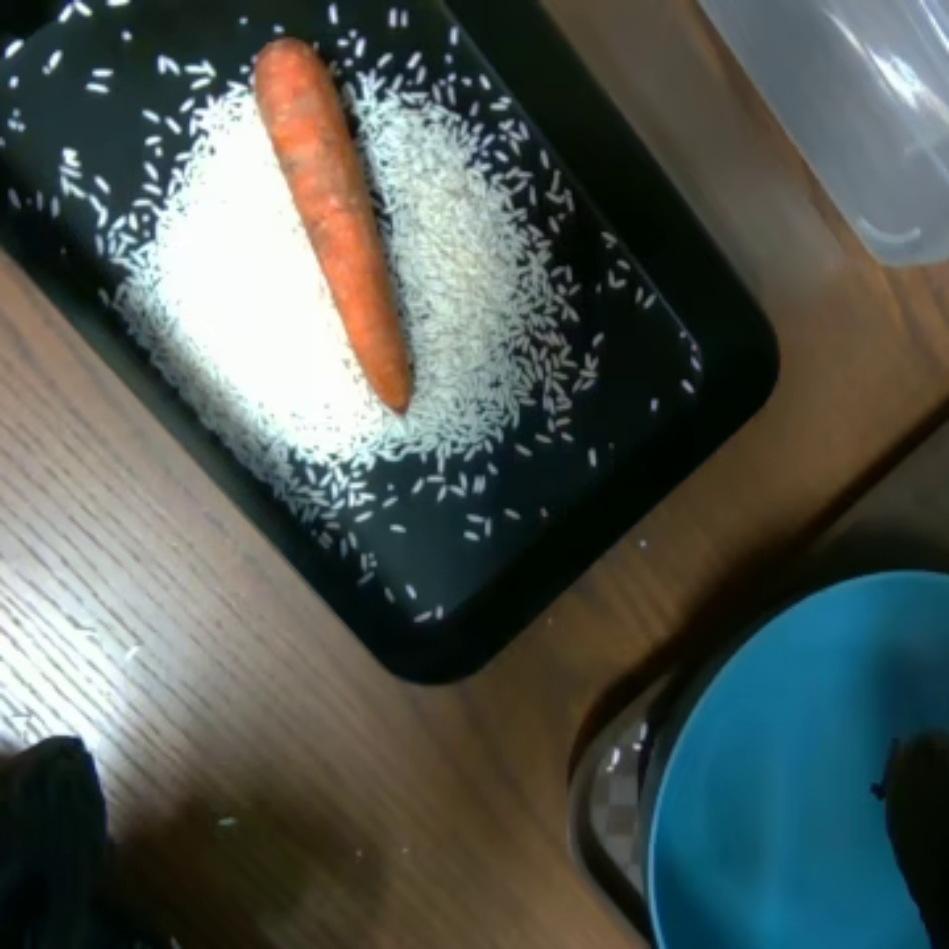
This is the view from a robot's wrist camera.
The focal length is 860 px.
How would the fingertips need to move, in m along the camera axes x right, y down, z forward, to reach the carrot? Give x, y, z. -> [-0.061, -0.159, 0.185]
